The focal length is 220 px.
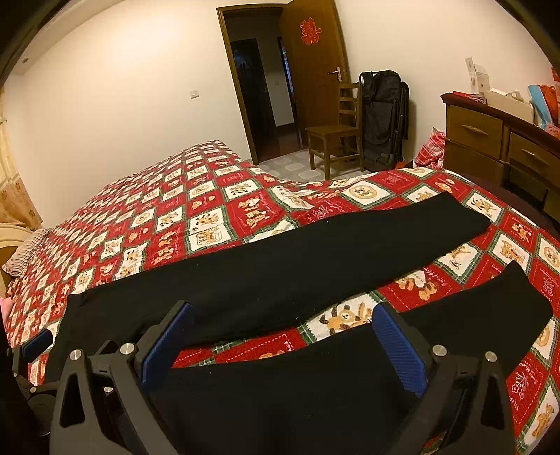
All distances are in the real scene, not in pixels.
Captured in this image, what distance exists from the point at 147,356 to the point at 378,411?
17.2 centimetres

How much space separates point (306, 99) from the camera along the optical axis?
84.82 inches

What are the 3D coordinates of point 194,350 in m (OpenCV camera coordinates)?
(-0.103, 0.128, 0.213)

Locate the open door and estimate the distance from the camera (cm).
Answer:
(315, 70), 175.7 cm

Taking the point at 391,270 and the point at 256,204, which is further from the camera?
the point at 256,204

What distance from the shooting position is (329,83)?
5.594 ft

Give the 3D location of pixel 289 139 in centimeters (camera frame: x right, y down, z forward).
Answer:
(12.9, -174.2, 343.3)

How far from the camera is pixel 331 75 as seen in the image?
1.63 m

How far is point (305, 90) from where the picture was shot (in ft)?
6.89

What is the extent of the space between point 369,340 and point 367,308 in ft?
0.12

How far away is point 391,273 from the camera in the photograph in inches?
8.97

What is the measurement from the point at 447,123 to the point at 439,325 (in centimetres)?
100.7

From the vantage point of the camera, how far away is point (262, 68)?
9.984 ft

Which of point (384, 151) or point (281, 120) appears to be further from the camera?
point (281, 120)

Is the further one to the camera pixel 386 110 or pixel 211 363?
pixel 386 110

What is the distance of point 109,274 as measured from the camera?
36.2cm

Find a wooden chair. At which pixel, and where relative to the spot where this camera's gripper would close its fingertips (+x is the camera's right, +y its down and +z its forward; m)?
[336,133], offset (0.455, -0.941, 1.488)

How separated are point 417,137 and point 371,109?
450 millimetres

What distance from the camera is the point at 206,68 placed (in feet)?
5.28
